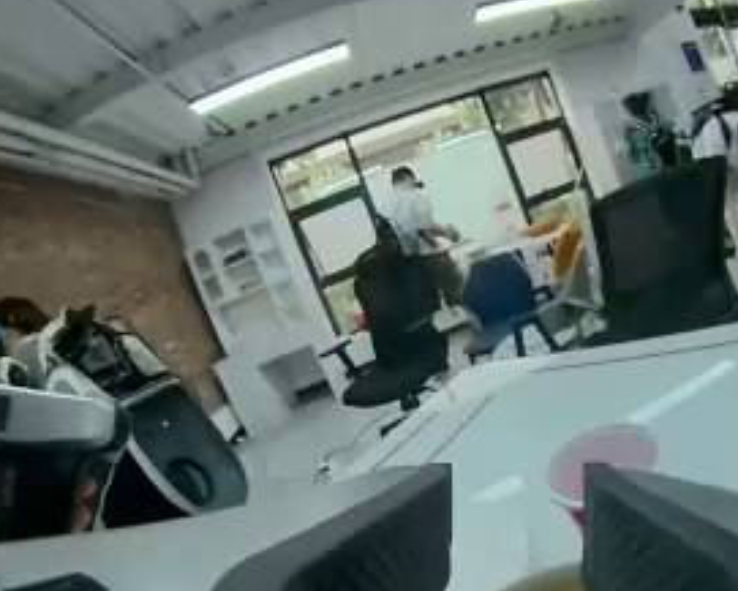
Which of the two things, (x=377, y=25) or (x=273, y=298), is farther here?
(x=273, y=298)

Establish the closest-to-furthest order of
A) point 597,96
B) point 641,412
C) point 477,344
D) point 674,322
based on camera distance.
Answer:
point 641,412
point 674,322
point 477,344
point 597,96

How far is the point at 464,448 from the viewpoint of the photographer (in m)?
0.450

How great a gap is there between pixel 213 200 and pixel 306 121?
4.221 feet

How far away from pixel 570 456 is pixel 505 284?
204.8 centimetres

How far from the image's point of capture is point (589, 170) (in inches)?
154.96

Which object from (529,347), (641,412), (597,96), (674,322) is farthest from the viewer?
(597,96)

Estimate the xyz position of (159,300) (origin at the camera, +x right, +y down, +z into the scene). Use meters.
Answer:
(-1.911, 0.062, 3.824)

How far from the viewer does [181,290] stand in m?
4.226

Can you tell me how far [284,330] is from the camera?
4.379 m

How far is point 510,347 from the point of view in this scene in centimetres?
170.9

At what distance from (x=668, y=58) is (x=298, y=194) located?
467.7 centimetres

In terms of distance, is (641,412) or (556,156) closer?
(641,412)

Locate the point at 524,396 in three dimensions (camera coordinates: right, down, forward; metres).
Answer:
(0.192, 0.133, 0.496)

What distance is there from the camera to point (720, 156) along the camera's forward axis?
81.7cm

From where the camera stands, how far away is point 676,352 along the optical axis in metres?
0.387

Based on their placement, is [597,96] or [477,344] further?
[597,96]

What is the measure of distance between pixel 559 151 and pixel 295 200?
298.3 centimetres

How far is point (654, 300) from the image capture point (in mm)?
1012

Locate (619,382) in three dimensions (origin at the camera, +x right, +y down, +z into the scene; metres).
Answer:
(0.276, 0.105, 0.402)

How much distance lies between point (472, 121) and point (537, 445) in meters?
4.465

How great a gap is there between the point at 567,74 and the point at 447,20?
5.501 ft

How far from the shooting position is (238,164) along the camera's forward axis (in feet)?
14.746
